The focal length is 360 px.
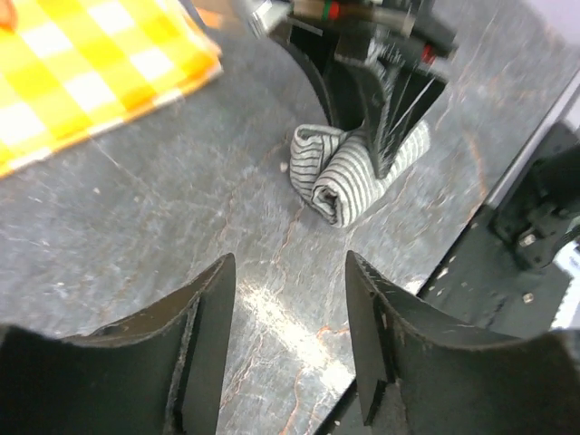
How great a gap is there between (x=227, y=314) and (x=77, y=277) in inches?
5.66

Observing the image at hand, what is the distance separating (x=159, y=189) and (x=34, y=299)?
0.100 meters

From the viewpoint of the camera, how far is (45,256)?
0.711 feet

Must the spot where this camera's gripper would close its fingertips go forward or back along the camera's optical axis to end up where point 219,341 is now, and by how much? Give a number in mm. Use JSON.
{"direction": "back", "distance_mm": 34}

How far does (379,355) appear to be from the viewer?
92 millimetres

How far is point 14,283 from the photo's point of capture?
0.208 meters

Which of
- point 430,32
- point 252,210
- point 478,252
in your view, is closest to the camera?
point 430,32

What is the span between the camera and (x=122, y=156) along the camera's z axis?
0.250m

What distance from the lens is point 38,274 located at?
21.3 centimetres

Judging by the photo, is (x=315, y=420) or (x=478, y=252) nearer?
(x=315, y=420)

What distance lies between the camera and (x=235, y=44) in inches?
12.23

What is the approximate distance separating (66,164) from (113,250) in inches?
2.67

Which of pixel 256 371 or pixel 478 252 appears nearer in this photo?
pixel 256 371

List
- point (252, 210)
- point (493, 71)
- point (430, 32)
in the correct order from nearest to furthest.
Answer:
point (430, 32)
point (252, 210)
point (493, 71)

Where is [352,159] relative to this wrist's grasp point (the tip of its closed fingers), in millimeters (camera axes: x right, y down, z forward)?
(39, -58, 87)

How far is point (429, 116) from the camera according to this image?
358mm

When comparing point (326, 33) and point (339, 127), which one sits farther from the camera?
point (339, 127)

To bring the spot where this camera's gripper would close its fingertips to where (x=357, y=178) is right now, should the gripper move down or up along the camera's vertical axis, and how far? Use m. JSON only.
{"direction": "up", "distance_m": 0.046}

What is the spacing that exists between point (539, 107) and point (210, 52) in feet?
1.269

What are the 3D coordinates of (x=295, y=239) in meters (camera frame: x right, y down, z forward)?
(0.001, 0.016, 0.272)

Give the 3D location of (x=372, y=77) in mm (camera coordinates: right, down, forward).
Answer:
(40, -73, 184)

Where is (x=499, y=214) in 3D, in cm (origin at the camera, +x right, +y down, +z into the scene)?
(19.3, -0.4, 33.4)

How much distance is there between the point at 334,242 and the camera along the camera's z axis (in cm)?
28.2

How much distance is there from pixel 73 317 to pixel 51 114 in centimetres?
13.6

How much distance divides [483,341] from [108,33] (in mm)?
318

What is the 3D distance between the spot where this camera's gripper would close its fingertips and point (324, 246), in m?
0.131

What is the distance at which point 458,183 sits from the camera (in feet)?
1.122
